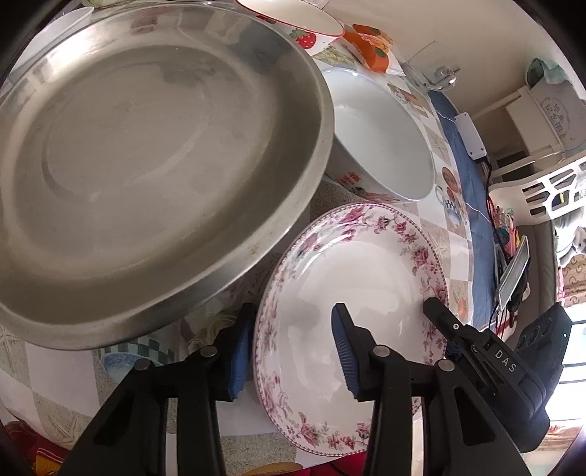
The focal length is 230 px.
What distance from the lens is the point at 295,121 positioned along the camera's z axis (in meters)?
0.104

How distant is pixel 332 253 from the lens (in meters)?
0.146

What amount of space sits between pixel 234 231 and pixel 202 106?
85 mm

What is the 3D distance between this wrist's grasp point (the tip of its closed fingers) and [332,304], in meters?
0.029

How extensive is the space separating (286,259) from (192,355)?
59 millimetres

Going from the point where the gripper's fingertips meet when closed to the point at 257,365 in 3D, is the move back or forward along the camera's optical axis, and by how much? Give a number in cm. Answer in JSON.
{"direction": "back", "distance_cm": 4.1}

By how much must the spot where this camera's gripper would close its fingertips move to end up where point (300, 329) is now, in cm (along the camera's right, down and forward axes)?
(0.5, 1.2, -0.2)

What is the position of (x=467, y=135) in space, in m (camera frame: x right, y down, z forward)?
(0.411, -0.273, 0.353)

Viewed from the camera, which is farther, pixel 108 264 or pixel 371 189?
pixel 371 189

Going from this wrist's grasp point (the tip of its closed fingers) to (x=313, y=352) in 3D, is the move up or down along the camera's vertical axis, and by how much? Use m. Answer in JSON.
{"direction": "down", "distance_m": 0.028}

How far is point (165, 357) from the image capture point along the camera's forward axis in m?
0.100

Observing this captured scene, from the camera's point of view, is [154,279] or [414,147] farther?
[414,147]

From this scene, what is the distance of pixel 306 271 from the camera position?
0.136m

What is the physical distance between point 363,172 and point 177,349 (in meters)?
0.139

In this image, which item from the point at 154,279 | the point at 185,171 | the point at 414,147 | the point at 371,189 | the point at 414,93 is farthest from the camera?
the point at 414,93

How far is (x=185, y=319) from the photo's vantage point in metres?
0.110

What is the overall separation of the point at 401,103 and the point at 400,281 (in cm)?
27.8

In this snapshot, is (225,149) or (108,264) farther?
(225,149)

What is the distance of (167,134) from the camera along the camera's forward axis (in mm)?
93

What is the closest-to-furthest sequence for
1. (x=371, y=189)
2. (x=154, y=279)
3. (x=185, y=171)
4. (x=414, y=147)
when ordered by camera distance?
(x=154, y=279)
(x=185, y=171)
(x=371, y=189)
(x=414, y=147)

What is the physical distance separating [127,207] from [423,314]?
226mm

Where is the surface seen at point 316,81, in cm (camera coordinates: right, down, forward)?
(1.4, -9.5, 9.9)

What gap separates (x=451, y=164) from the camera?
0.938 feet

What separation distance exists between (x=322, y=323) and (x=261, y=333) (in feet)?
0.172

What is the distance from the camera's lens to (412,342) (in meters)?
0.163

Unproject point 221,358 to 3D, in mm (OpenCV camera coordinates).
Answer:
(-27, 40, 75)

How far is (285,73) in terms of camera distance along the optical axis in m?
0.107
